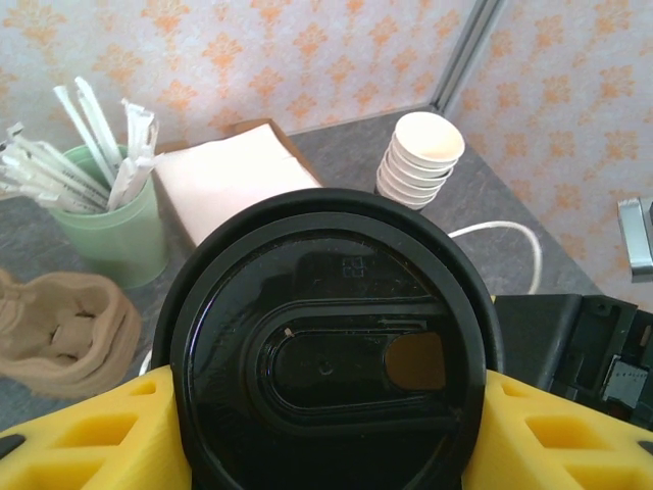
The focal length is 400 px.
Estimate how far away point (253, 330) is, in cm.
8.9
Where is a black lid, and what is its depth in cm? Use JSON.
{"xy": [287, 313], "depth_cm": 9.0}
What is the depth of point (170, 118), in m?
0.623
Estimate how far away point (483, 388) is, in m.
0.085
